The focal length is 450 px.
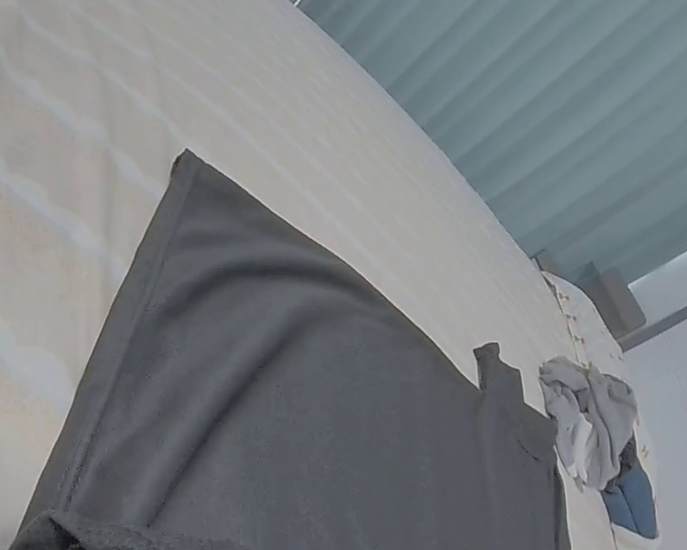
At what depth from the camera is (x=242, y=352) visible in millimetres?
232

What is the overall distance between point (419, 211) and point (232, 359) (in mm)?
514

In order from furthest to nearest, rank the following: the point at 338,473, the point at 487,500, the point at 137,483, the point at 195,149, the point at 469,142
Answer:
the point at 469,142 → the point at 487,500 → the point at 195,149 → the point at 338,473 → the point at 137,483

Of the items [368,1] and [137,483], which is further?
[368,1]

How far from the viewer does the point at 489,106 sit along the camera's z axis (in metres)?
1.638

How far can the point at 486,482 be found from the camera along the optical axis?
39.6cm

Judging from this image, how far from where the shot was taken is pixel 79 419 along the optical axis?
0.475ft

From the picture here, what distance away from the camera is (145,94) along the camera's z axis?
0.319m

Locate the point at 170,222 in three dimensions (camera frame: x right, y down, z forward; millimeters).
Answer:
(-98, -33, 248)

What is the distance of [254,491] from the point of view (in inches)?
7.59

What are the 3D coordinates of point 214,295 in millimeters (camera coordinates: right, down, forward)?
(-71, 11, 242)

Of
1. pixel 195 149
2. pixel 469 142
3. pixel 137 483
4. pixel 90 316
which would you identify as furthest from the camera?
pixel 469 142

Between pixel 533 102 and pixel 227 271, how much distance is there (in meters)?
1.673

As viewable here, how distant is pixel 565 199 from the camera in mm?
1807

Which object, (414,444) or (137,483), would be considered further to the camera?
(414,444)

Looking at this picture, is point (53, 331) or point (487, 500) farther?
point (487, 500)

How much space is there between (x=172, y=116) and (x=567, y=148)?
1.718 m

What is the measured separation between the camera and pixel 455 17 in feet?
4.894

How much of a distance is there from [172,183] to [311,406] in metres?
0.163

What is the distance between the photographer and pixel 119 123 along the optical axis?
0.898ft

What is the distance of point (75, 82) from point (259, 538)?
0.308 metres

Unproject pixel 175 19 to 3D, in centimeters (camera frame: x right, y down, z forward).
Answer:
(-17.1, -30.5, 46.9)

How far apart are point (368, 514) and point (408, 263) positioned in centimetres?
31.8
